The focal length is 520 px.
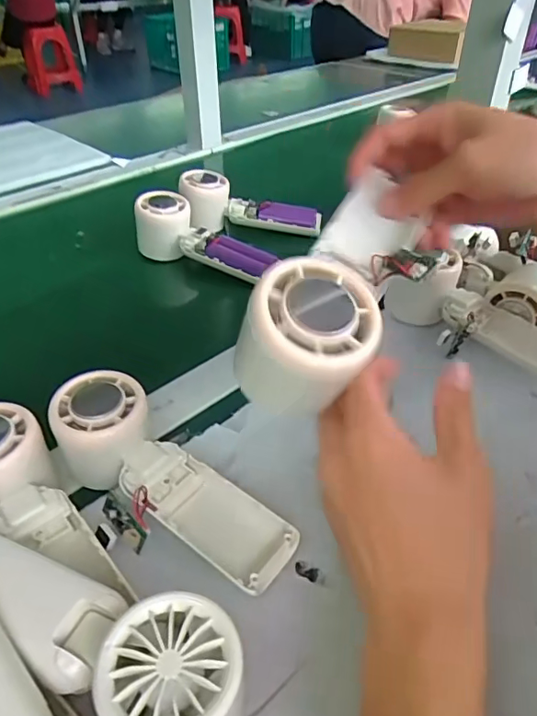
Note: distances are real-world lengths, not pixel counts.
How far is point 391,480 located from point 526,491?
0.14 m

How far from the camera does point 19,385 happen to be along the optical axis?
23.50 inches

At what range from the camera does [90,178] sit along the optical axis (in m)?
0.71

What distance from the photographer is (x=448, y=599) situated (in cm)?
19.5

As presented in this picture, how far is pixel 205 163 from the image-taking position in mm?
831

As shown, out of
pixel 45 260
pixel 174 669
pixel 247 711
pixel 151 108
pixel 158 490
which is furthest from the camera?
pixel 151 108

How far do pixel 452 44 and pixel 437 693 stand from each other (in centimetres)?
155.2

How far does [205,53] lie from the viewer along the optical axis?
28.48 inches

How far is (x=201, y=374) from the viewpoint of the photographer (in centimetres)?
40.7

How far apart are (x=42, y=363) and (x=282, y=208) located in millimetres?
326

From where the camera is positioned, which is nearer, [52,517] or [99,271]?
[52,517]

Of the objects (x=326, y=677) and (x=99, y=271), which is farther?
(x=99, y=271)

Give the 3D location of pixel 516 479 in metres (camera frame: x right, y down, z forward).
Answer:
(0.153, 0.075, 0.321)

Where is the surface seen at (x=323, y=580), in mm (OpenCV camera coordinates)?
(29, 120, 280)

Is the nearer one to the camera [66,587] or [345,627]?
[66,587]

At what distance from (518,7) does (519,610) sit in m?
0.47

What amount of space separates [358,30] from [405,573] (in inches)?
77.31

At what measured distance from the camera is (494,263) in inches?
18.54

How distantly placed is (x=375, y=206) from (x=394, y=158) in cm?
3.1

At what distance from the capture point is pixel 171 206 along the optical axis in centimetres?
53.8

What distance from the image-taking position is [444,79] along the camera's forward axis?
1.24m

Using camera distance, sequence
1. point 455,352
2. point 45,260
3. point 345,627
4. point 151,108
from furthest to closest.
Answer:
point 151,108 → point 45,260 → point 455,352 → point 345,627

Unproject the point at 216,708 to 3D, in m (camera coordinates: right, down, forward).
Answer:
(-0.018, 0.122, 0.181)
